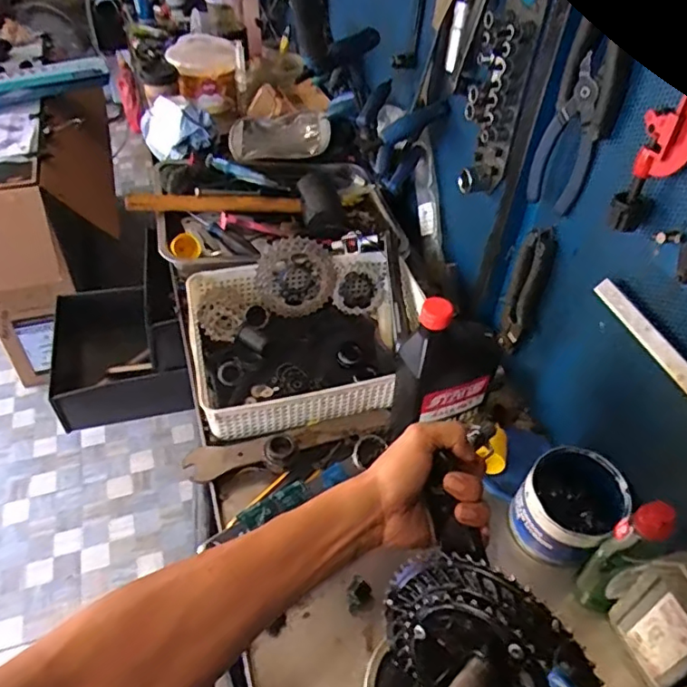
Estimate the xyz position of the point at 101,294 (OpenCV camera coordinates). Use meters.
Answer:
(-0.556, -0.114, 1.306)

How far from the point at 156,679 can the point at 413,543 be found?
0.211 metres

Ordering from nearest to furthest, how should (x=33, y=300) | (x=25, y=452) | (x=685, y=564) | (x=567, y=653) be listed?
(x=567, y=653)
(x=685, y=564)
(x=33, y=300)
(x=25, y=452)

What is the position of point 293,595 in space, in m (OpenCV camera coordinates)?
(-0.037, 0.185, 0.416)

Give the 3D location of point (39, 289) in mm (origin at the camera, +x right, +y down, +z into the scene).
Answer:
(-773, -137, 1440)

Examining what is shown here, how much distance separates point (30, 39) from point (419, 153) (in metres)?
1.970

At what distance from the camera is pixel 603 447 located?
24.46 inches

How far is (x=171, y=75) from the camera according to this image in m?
1.273

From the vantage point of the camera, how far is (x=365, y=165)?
1088 millimetres

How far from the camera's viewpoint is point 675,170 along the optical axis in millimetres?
457

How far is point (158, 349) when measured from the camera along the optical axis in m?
1.111

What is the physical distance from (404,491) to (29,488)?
1501 mm

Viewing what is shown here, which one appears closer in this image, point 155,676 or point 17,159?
point 155,676

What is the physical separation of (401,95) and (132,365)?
784mm

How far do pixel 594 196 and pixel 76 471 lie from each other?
5.213 ft

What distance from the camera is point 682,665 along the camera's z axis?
1.631 ft

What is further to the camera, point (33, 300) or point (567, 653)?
point (33, 300)

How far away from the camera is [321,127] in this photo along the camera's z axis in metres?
1.016

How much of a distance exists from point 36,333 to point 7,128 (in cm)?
58.7

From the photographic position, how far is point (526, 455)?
695mm

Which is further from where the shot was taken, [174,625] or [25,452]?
[25,452]

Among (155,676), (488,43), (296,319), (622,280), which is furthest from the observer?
(296,319)

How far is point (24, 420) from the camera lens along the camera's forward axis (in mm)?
1776
